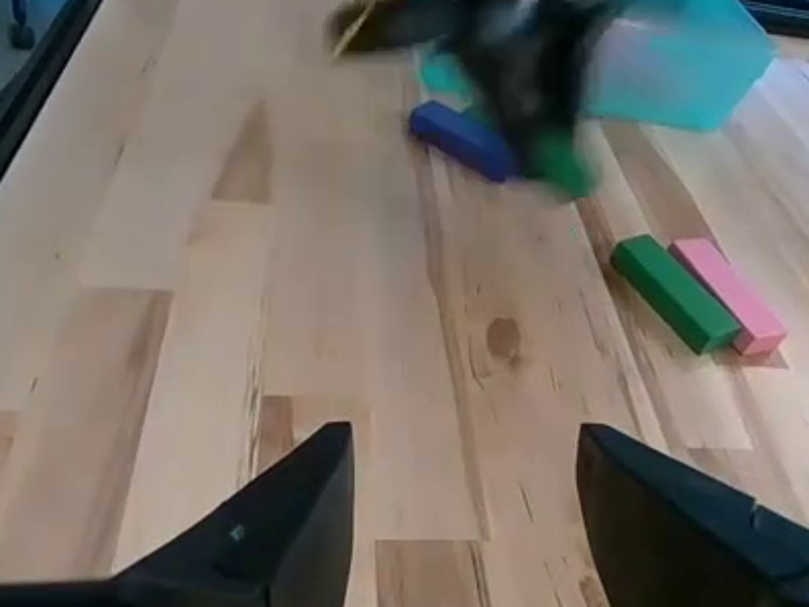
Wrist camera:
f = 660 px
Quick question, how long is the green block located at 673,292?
Roughly 7.7 cm
